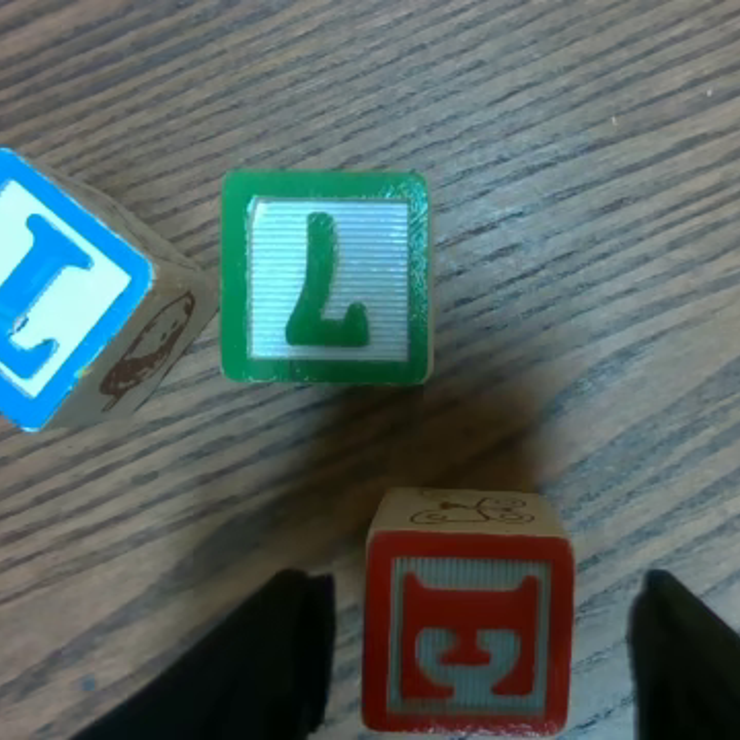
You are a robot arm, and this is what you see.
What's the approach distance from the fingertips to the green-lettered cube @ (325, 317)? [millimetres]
Roughly 17 mm.
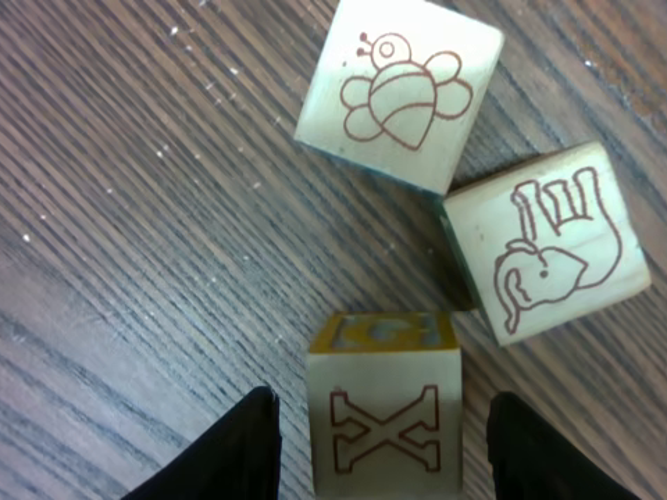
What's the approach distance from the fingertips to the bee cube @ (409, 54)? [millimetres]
Roughly 13 mm.
